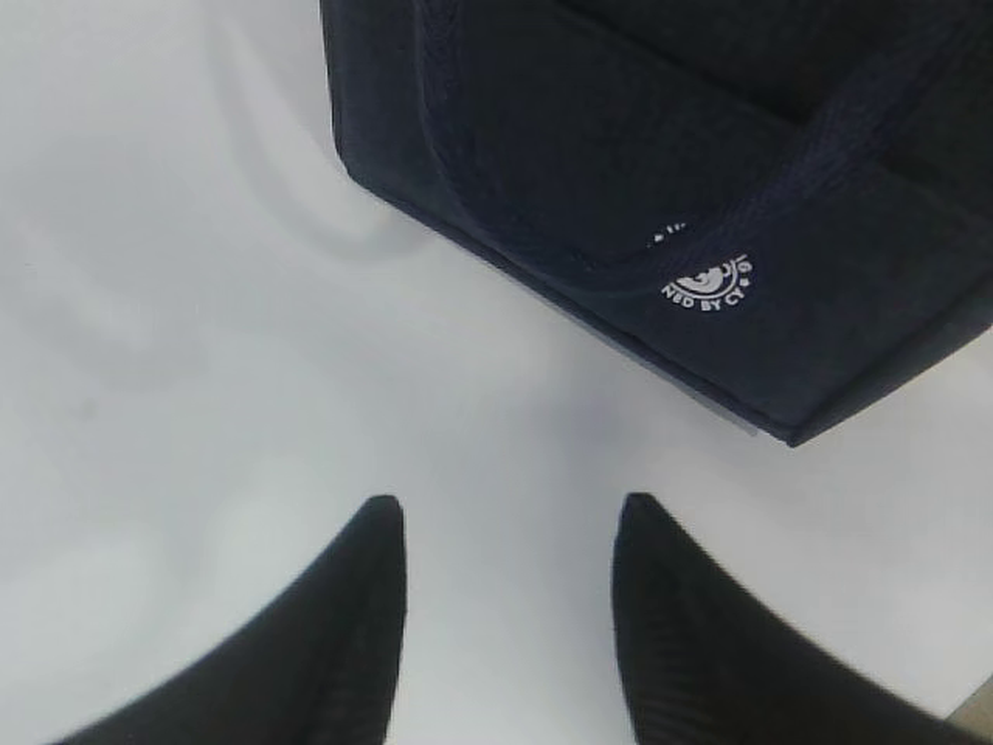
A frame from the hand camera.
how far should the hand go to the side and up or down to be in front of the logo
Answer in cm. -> right by 6.6 cm, up by 0.5 cm
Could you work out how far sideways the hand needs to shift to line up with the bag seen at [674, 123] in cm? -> right by 4.5 cm
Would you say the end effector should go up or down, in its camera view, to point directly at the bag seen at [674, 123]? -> up
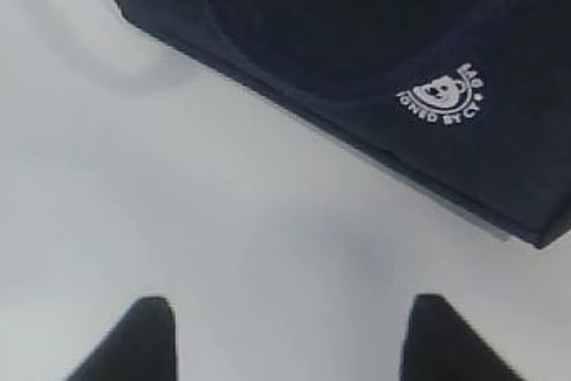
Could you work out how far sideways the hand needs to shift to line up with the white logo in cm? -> right by 5.9 cm
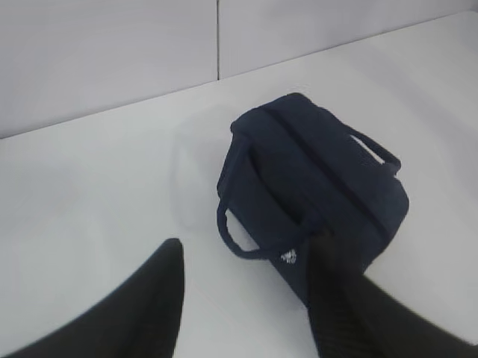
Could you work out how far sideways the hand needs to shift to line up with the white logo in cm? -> right by 5.2 cm
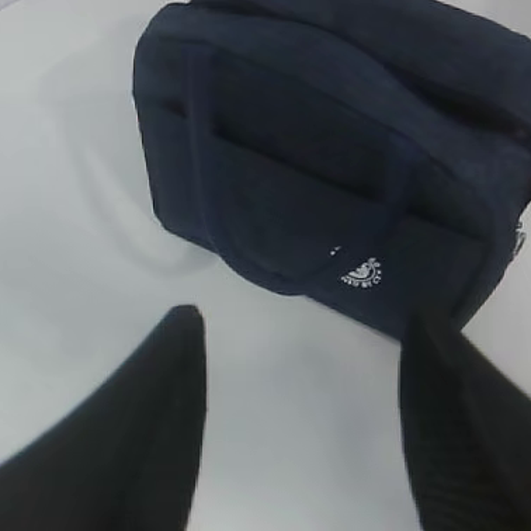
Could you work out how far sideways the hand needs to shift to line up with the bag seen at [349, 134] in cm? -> right by 2.5 cm
